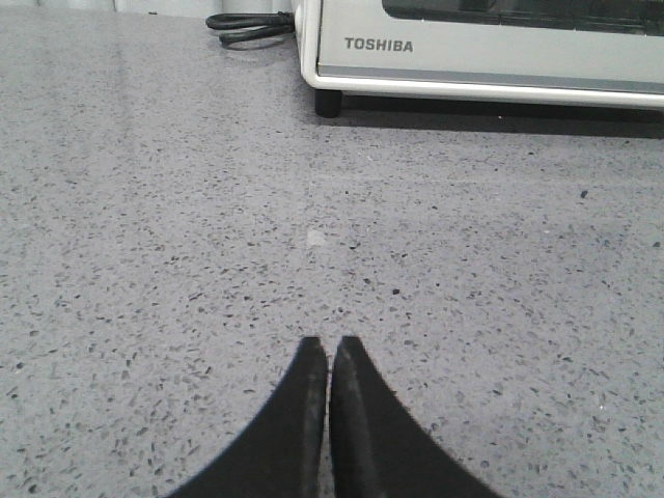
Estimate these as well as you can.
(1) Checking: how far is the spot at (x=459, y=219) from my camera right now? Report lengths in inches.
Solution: 9.6 inches.
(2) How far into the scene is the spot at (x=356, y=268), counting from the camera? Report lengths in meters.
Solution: 0.211 meters.
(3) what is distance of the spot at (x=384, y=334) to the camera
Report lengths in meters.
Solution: 0.182 meters.
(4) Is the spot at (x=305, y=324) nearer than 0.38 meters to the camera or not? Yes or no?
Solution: Yes.
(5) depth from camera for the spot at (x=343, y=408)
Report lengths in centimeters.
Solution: 8.5 centimeters.
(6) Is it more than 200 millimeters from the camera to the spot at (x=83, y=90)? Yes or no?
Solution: Yes.
